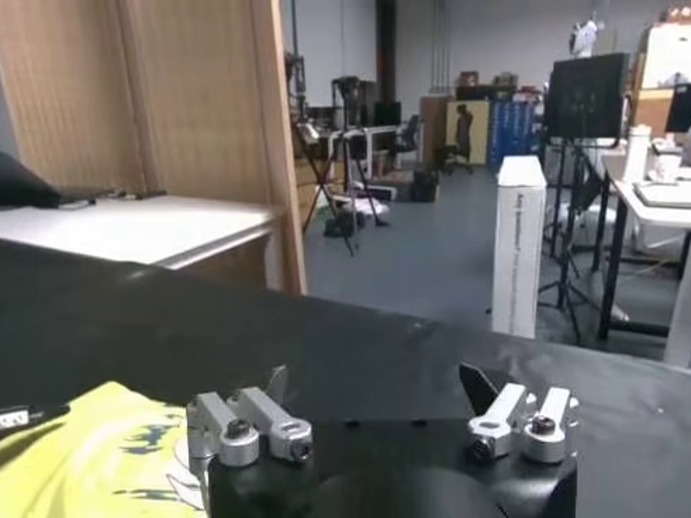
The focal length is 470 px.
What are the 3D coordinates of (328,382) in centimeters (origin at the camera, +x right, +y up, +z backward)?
(-1.8, -13.7, -51.3)

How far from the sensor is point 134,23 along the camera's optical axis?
171.0 cm

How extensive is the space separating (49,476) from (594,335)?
2.260 meters

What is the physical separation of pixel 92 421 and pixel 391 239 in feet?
11.545

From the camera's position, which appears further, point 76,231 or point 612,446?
point 76,231

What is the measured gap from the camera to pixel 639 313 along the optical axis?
239.0 centimetres

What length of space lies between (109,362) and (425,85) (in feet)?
23.616

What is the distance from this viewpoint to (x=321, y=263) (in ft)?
10.973

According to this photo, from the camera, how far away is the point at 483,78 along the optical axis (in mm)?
6914

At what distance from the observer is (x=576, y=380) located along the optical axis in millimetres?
494

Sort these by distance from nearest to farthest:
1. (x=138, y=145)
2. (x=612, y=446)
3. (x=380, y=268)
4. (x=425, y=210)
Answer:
1. (x=612, y=446)
2. (x=138, y=145)
3. (x=380, y=268)
4. (x=425, y=210)

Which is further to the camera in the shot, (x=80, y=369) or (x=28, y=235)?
(x=28, y=235)

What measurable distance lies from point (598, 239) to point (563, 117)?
1.262 meters

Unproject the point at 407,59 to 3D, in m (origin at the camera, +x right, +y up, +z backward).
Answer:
(0.935, 2.989, -6.988)

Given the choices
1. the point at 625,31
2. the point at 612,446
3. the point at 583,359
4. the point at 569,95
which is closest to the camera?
the point at 612,446

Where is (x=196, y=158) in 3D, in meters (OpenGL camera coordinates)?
(-0.570, 0.384, -1.788)

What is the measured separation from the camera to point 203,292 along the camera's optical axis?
77.5 centimetres

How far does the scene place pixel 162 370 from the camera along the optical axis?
1.804ft

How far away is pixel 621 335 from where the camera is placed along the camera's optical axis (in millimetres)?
2137

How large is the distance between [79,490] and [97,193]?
1.583 m

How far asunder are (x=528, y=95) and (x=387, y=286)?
5.170 metres

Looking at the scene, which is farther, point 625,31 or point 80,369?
point 625,31

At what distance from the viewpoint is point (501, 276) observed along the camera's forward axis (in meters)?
1.203
